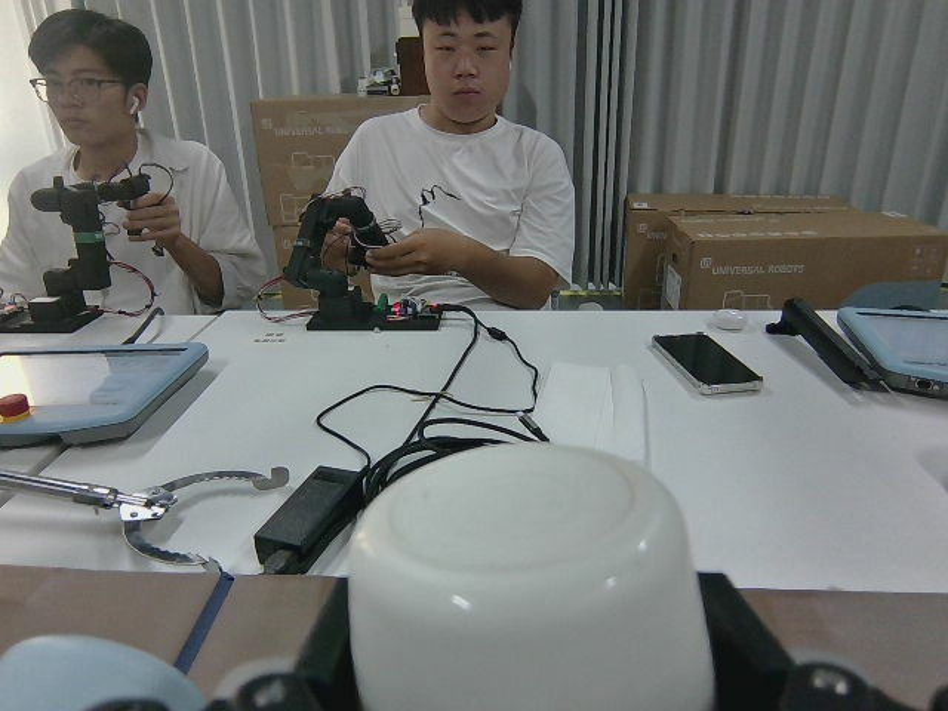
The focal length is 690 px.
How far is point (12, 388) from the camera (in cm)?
79.7
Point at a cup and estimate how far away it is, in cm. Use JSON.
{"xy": [526, 594], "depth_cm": 10.7}
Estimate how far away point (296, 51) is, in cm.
297.8
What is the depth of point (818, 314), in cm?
92.9
